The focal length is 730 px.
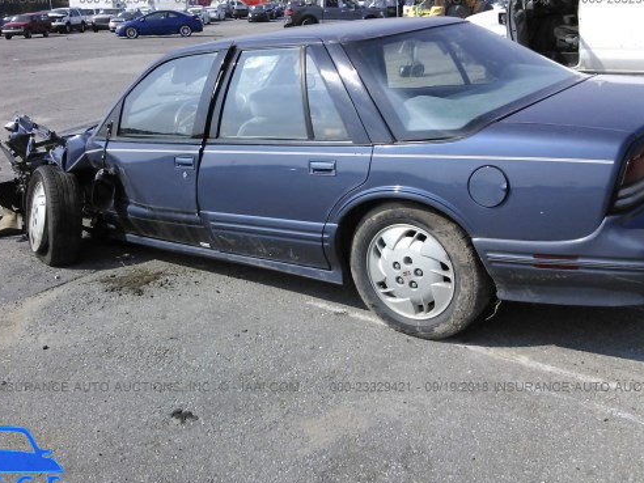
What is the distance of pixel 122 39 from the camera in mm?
37169

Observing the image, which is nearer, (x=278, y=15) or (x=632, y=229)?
(x=632, y=229)

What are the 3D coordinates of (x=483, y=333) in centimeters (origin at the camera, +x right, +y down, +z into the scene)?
(86, 49, 391)

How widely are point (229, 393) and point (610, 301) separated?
1.82 metres

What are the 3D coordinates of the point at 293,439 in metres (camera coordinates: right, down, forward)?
(-0.12, 0.85, 3.15)

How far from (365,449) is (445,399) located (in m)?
0.50

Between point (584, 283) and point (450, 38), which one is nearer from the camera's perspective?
point (584, 283)

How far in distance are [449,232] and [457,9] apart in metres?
27.2

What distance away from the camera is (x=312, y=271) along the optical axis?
4.23 meters

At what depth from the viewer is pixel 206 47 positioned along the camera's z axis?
4749mm

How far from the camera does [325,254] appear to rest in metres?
4.08

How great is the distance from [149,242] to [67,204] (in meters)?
0.68

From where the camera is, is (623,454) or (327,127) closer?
(623,454)

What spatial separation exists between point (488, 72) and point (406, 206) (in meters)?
1.12

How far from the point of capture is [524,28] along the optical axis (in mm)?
10955

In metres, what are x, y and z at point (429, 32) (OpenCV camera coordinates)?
(0.65, -1.26, 4.39)

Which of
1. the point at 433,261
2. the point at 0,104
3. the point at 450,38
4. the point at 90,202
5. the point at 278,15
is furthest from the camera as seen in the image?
the point at 278,15

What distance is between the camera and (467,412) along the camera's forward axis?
10.5ft

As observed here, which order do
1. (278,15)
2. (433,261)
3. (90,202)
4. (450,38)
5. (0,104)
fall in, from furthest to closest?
(278,15), (0,104), (90,202), (450,38), (433,261)

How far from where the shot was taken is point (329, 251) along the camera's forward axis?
13.3 feet

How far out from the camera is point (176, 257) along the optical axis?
5517 mm

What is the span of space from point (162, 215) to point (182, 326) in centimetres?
92

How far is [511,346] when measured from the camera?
3.75 meters
